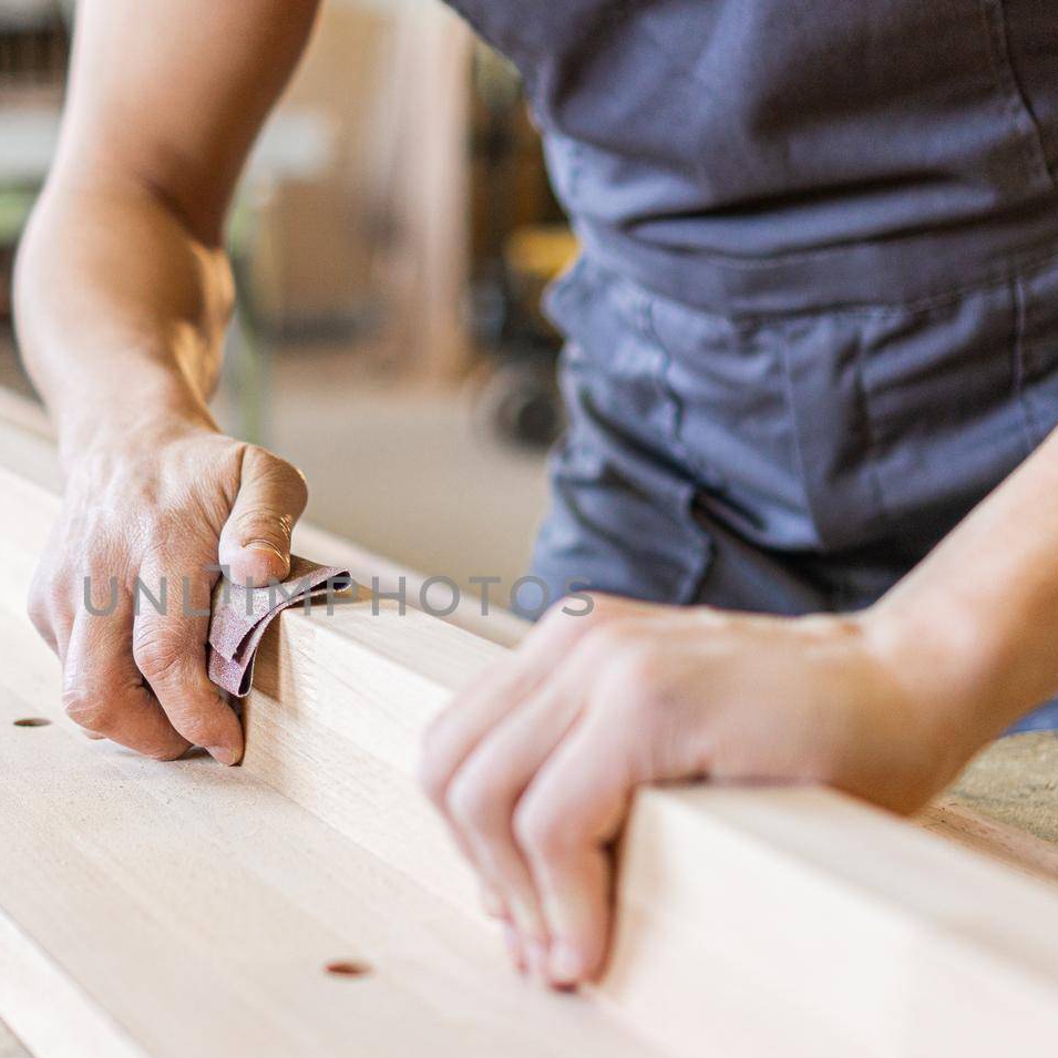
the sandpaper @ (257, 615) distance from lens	86 centimeters.
